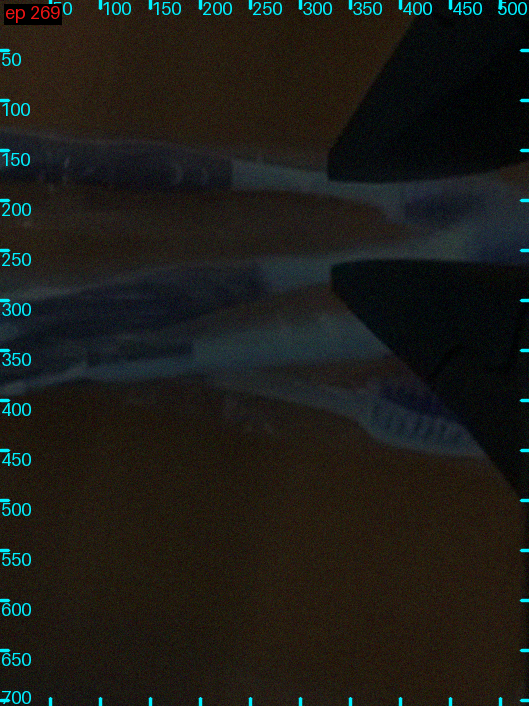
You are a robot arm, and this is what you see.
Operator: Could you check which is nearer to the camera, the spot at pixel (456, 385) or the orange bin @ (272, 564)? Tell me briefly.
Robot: The spot at pixel (456, 385), I think.
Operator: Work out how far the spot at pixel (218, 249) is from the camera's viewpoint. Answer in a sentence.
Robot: It's 0.169 meters away.
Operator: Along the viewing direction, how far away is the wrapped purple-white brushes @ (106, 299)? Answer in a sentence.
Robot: Its depth is about 0.158 meters.
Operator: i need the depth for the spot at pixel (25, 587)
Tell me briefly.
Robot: Depth: 0.180 meters.
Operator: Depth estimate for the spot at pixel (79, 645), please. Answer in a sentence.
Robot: The depth is 0.180 meters.
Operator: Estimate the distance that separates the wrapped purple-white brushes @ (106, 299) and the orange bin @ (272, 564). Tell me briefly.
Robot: ~0.070 meters
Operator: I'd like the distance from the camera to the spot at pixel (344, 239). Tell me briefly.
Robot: Around 0.164 meters.
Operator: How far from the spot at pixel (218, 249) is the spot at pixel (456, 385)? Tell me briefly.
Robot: Looks like 0.106 meters.
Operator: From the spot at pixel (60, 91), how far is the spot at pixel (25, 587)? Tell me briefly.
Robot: Approximately 0.117 meters.
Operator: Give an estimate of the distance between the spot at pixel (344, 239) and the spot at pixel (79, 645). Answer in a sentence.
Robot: They're about 0.109 meters apart.
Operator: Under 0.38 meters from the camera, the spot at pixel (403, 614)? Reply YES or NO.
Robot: YES
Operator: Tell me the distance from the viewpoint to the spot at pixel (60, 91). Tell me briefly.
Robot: Roughly 0.179 meters from the viewpoint.
